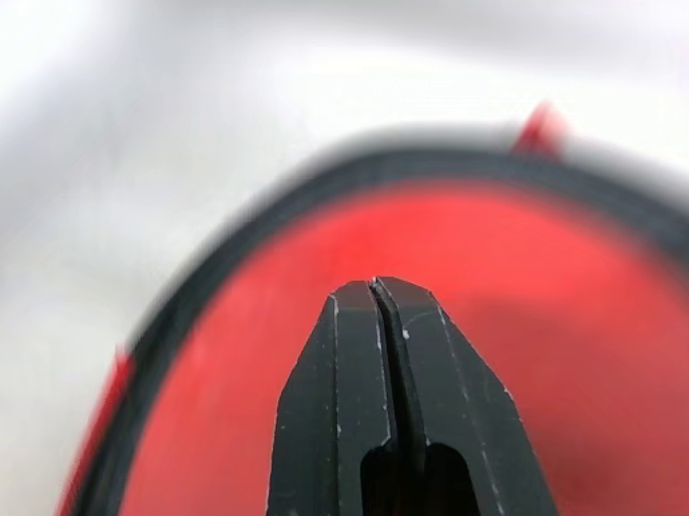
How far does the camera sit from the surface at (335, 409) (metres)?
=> Estimated at 0.064 m.
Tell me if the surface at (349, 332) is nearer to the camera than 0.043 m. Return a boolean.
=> False
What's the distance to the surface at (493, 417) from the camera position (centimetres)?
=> Estimated at 6.5 cm.
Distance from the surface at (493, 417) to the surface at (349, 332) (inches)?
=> 0.8 in or so.
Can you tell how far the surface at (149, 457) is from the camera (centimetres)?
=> The surface at (149, 457) sits about 12.3 cm away.
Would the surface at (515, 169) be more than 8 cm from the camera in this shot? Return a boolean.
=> True
